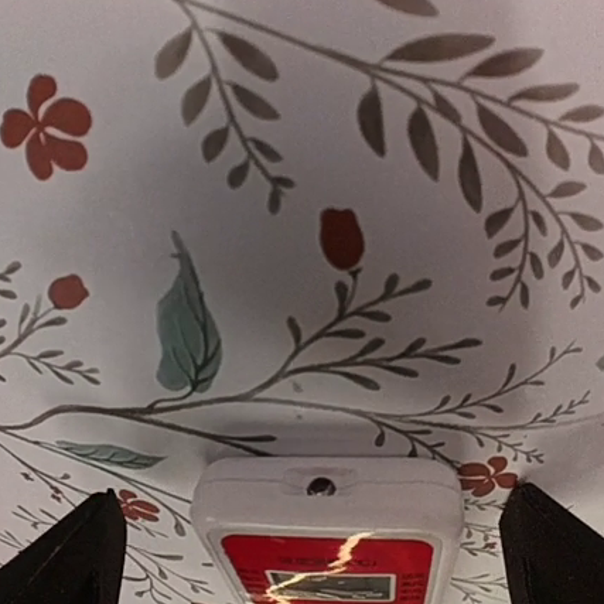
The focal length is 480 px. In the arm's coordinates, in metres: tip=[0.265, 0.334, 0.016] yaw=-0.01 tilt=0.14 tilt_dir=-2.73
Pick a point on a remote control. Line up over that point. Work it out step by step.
Remote control: pixel (328, 504)
Where the gripper would land: (312, 522)
Offset right in the picture ≈ 0.004 m
Offset up in the picture ≈ 0.015 m
Picture right, in the arm's axes = (cos(yaw), sin(yaw)) = (cos(-0.01), sin(-0.01)) = (1.000, -0.010)
Picture up, in the arm's axes = (-sin(yaw), cos(yaw)) = (0.010, 1.000)
Move = offset right × picture right + offset up × picture up = 0.004 × (1.000, -0.010) + 0.015 × (0.010, 1.000) = (0.004, 0.015) m
Goal = tip + move = (0.265, 0.334) + (0.004, 0.015) = (0.269, 0.349) m
Distance to move = √(0.004² + 0.015²) = 0.016 m
Lined up already (within 0.02 m)? 0.016 < 0.02, so yes
